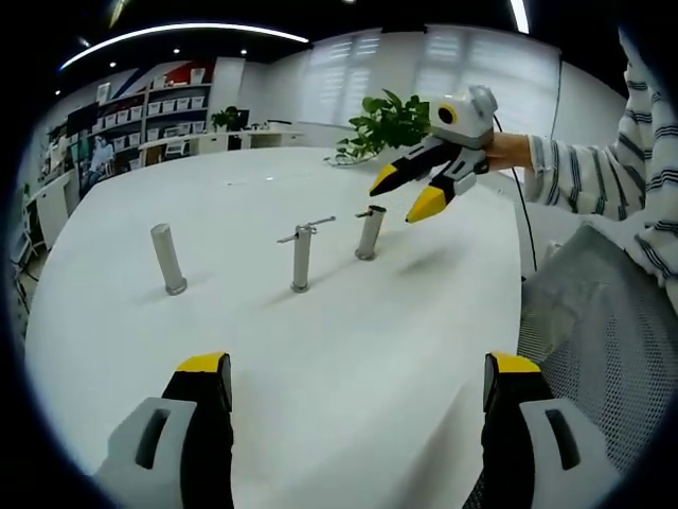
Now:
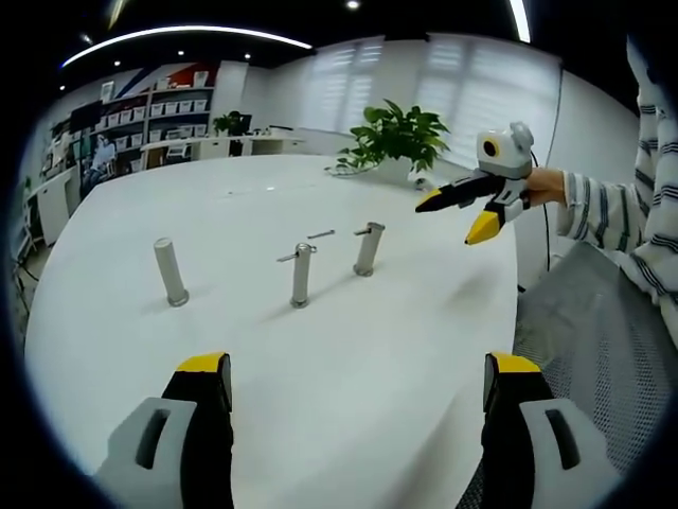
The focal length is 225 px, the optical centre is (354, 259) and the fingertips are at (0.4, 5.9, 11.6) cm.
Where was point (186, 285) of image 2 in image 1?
[184, 273]
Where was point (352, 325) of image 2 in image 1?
[354, 308]
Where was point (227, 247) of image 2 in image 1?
[225, 235]
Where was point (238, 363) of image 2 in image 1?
[238, 351]
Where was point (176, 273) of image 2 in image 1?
[174, 260]
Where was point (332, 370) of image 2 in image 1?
[334, 356]
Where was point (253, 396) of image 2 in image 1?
[253, 386]
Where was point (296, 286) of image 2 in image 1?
[296, 271]
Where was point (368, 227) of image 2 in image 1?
[369, 210]
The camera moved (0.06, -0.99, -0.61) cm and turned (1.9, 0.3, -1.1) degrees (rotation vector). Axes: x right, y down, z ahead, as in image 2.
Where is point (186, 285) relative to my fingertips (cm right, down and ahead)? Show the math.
Same point in image 1: (184, 273)
Lens distortion: too large to triangulate
Estimated depth ≈ 19.1 cm
Right of the camera ≈ -18.0 cm
Down from the camera ≈ 2.8 cm
Offset = (right, down, depth) - fingertips = (-18.0, 2.8, 19.1) - (0.4, 5.9, 11.6) = (-18.4, -3.1, 7.5) cm
If I closed now, would that point be between the fingertips? no
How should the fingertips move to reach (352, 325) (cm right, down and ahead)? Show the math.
Same point in image 1: (354, 308)
Lens distortion: small
With the camera's turn undone = (354, 308) rotated by (-1.9, -0.3, 1.1) degrees = (352, 316)
Shift in y = 316 - 325 = -9 px, too small to triangulate
Estimated depth ≈ 20.7 cm
Right of the camera = (x - centre x) × depth / focal length = (352 - 354) × 20.7 / 225 = -0.2 cm
Down from the camera = (y - centre y) × depth / focal length = (325 - 259) × 20.7 / 225 = 6.1 cm
Offset = (right, down, depth) - fingertips = (-0.2, 6.1, 20.7) - (0.4, 5.9, 11.6) = (-0.6, 0.2, 9.1) cm
If I closed now, would that point be between the fingertips? no
